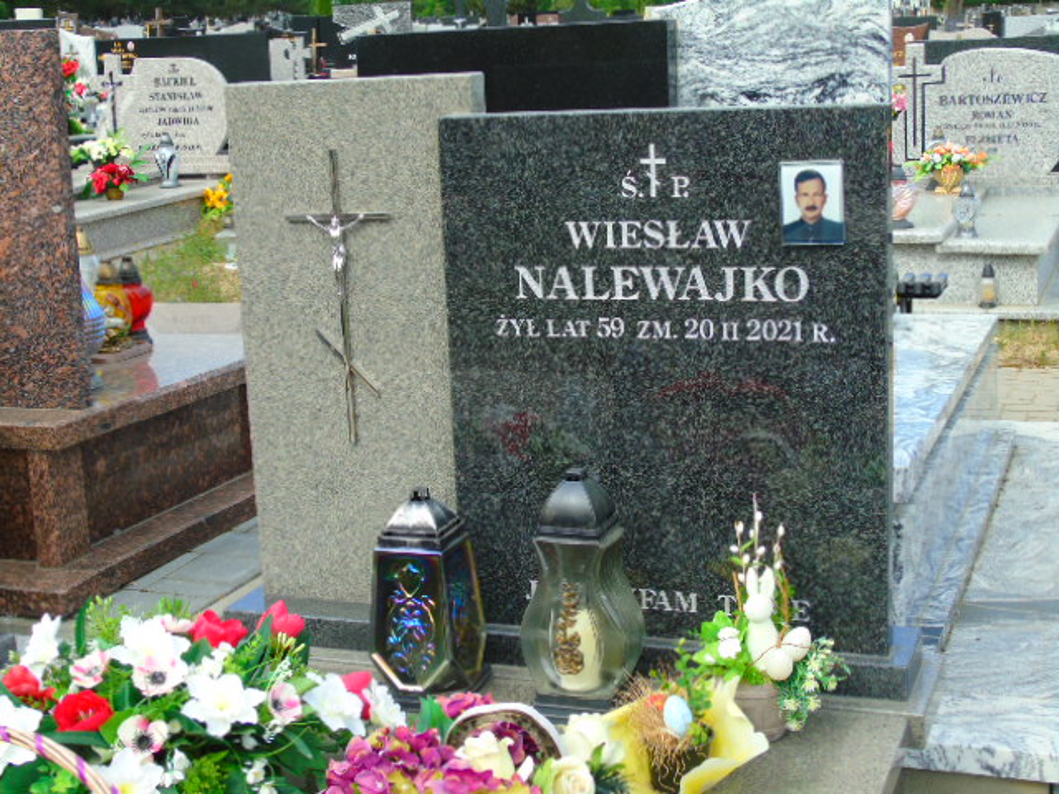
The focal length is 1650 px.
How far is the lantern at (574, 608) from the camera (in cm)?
232.3
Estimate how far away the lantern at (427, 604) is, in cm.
240.7
